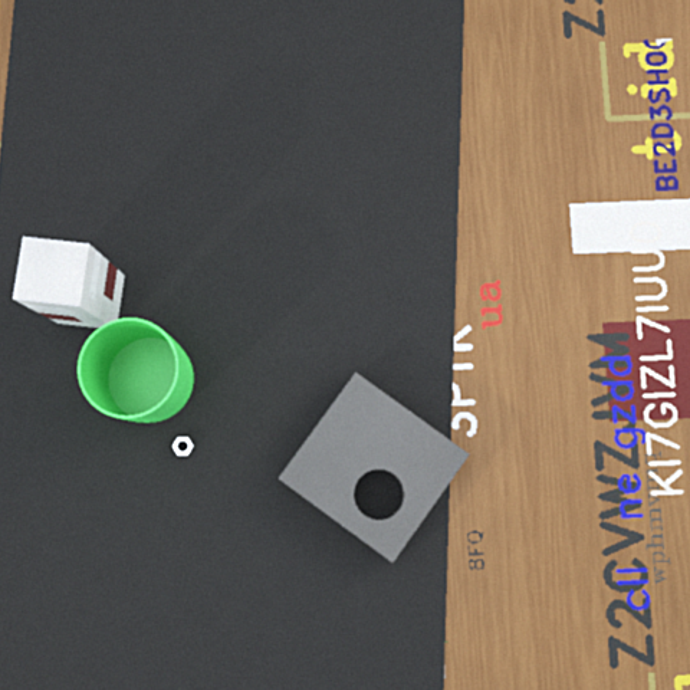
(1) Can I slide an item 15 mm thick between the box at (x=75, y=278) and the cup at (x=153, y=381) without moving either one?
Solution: nope
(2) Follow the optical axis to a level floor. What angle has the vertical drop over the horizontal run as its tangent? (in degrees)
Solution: 82°
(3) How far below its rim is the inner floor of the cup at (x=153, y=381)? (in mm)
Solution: 54 mm
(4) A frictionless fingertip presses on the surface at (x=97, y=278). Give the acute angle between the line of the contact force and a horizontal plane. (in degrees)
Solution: 0°
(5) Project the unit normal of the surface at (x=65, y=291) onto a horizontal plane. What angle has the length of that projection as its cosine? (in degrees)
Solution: 90°
